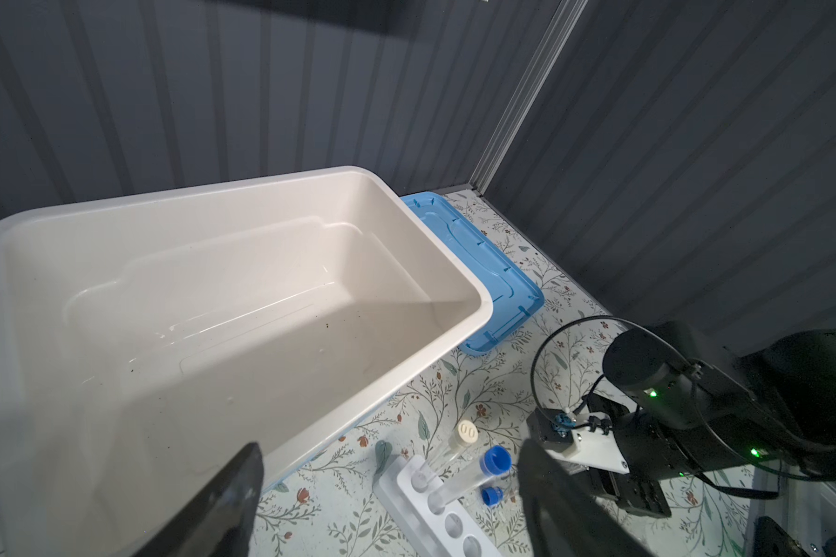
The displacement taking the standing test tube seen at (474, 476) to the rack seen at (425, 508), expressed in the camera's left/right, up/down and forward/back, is 3 centimeters left, 6 centimeters down and 6 centimeters forward.
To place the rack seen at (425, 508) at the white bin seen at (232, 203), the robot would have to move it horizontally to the left in the image.
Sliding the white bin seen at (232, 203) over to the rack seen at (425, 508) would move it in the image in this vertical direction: down.
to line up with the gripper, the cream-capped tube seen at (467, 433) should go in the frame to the left.
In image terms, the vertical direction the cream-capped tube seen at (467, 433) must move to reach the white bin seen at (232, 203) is up.
